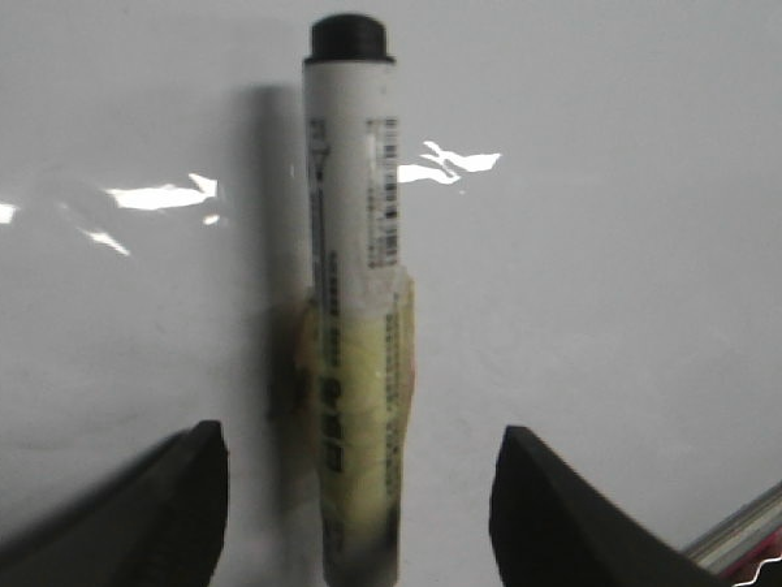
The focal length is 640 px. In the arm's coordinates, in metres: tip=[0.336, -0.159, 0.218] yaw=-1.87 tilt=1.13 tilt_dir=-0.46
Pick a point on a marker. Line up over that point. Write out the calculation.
Marker: pixel (361, 313)
Spot straight below the gripper: (299, 548)
Offset right in the image ≈ -0.014 m, after correcting for the viewing angle (in raw pixels, the point is right of the landing spot)
Offset up in the image ≈ 0.003 m
Image right, in the arm's axes = (cos(yaw), sin(yaw)) = (cos(-1.87), sin(-1.87)) = (-0.295, -0.956)
Image up, in the arm's axes = (-sin(yaw), cos(yaw)) = (0.956, -0.295)
Move = offset right × image right + offset up × image up = -0.014 × (-0.295, -0.956) + 0.003 × (0.956, -0.295) = (0.007, 0.012) m
Goal = tip + move = (0.336, -0.159) + (0.007, 0.012) = (0.343, -0.147) m
Length of the move = √(0.007² + 0.012²) = 0.014 m
Lined up before the move (within 0.02 m)? 0.014 < 0.02, so yes
